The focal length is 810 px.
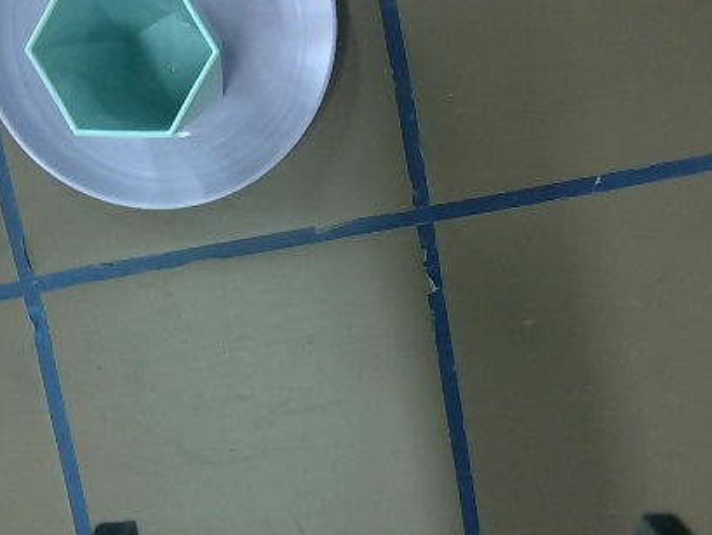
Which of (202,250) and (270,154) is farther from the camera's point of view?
(202,250)

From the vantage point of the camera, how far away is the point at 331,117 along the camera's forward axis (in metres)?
0.46

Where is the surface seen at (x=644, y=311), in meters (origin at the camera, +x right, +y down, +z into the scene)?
(0.169, 0.025, 0.483)

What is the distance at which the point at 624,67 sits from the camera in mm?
460

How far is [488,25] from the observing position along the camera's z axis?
45.6 centimetres

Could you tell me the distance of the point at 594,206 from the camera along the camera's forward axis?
1.552 ft

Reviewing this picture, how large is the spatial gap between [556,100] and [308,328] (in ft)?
0.64

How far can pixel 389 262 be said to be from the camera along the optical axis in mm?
479

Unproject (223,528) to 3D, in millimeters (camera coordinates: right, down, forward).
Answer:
(-83, 164, 507)

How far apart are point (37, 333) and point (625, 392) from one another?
35.7 cm

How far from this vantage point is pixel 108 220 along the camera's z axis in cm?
47.5

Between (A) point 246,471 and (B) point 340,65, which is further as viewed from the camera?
(A) point 246,471

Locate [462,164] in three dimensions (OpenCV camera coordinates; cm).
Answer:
(6.1, -6.0, 46.9)

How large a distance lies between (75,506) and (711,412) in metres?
0.39

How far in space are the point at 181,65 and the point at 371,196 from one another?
0.434 feet

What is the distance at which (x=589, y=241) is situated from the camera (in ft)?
1.56

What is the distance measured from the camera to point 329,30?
433 millimetres

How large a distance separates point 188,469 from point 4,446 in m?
0.12

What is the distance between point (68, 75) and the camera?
0.38 metres

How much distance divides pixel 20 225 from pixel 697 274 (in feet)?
1.31
